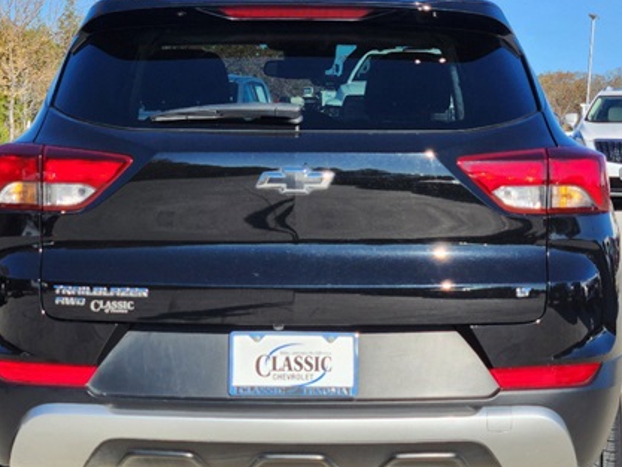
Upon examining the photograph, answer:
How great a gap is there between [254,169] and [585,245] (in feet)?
2.96

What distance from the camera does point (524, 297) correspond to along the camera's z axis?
11.4 feet

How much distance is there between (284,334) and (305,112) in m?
0.62

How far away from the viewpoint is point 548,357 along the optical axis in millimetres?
3518

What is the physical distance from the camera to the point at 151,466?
357 cm

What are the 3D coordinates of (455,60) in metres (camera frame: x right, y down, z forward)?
(0.41, -0.49, 3.81)

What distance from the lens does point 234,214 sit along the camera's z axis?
3470 mm

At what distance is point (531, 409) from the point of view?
3.52m

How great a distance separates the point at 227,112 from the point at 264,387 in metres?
0.75

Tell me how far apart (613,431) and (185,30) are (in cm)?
171

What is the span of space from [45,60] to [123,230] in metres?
39.9

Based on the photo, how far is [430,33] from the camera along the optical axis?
151 inches

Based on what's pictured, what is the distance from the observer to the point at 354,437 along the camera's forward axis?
344cm

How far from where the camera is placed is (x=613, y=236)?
371cm

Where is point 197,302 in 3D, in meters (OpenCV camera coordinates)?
(-0.29, 0.17, 3.42)

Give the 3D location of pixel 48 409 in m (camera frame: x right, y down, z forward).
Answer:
(-0.69, 0.46, 3.51)

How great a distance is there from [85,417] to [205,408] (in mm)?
313

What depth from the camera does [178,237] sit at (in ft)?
11.3
